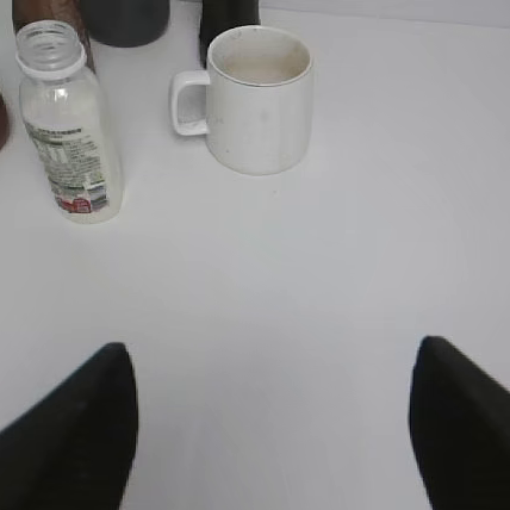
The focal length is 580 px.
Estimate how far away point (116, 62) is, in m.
0.566
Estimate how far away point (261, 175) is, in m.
0.482
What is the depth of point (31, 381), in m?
0.363
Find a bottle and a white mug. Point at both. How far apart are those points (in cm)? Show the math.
Bottle: pixel (62, 101), depth ≈ 36.1 cm
White mug: pixel (255, 124), depth ≈ 44.4 cm
Gap across the image ≈ 11.4 cm
Depth gap = 44.4 − 36.1 = 8.3 cm
Distance = √(gap across the image² + depth gap²) = √(11.4² + 8.3²) = 14.1 cm
